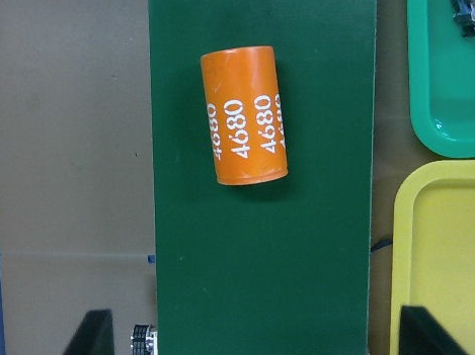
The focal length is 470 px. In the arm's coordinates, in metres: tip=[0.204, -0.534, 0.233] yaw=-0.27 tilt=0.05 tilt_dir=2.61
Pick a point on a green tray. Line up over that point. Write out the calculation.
Green tray: at (474, 84)
Spot straight below the gripper: (248, 215)
Offset right in the picture ≈ 0.181 m
Offset up in the picture ≈ 0.089 m
Picture right, in the arm's axes = (cos(yaw), sin(yaw)) = (cos(-0.27), sin(-0.27)) = (0.964, -0.267)
Picture up, in the arm's axes = (-sin(yaw), cos(yaw)) = (0.267, 0.964)
Move = offset right · picture right + offset up · picture up = 0.181 · (0.964, -0.267) + 0.089 · (0.267, 0.964) = (0.198, 0.037) m
Goal = tip + move = (0.204, -0.534) + (0.198, 0.037) = (0.402, -0.497) m
Distance to move = √(0.198² + 0.037²) = 0.201 m
Already lined up (within 0.02 m)? 0.201 ≥ 0.02, so no
